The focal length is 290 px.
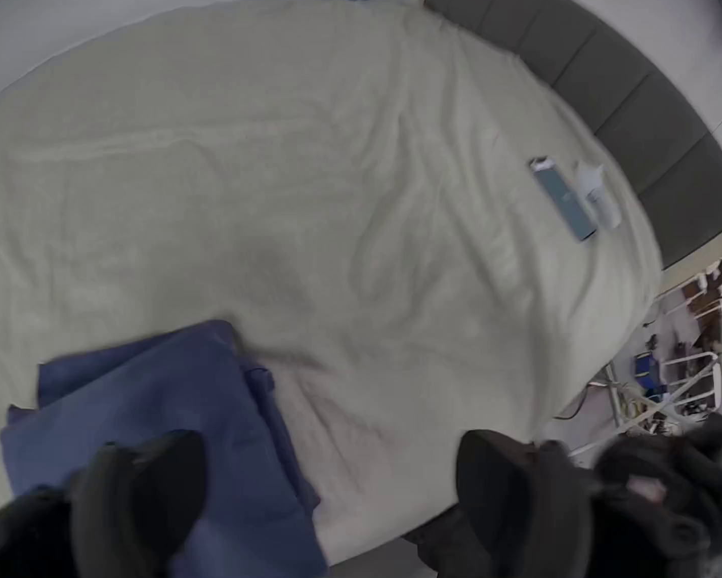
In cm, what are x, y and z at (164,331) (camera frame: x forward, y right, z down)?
(17.8, -14.4, 3.1)

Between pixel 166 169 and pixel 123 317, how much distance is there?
15.1 cm

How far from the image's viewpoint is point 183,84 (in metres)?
0.271

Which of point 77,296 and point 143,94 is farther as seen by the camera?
point 143,94

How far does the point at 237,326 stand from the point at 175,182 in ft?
0.507

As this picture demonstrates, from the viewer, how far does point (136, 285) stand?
0.178 metres

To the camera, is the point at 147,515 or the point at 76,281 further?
the point at 76,281

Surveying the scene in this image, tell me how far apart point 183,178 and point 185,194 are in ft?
0.064

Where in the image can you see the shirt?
(171, 401)

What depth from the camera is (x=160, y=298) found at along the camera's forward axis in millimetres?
184

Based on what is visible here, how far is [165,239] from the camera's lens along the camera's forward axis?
0.661 ft

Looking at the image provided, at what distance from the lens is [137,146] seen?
215mm

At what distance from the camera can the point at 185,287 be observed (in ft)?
0.644

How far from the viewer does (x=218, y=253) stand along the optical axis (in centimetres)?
21.8

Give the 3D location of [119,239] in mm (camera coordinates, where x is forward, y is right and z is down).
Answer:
(182, -202, -45)

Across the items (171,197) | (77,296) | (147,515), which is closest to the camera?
(147,515)

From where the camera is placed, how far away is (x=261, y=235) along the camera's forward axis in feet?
0.793

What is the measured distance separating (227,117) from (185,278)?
0.690ft
